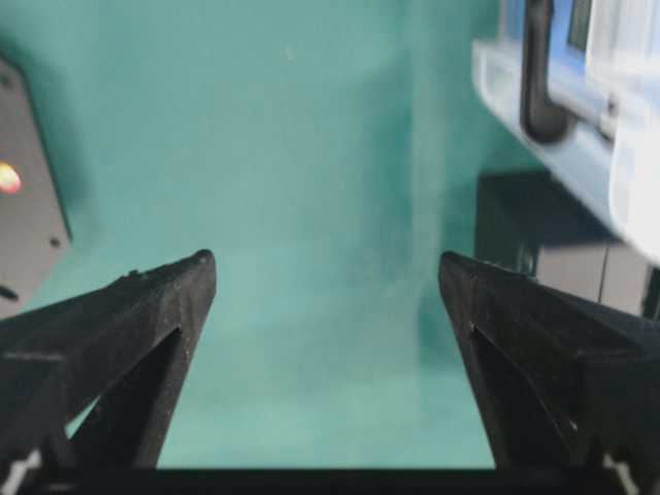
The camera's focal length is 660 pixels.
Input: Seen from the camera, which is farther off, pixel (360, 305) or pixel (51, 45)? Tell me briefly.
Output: Pixel (360, 305) sits farther back.
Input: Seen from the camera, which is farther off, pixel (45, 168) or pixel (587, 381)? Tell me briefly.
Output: Pixel (45, 168) sits farther back.
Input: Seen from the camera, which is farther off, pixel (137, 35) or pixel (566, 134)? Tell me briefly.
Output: Pixel (137, 35) sits farther back.
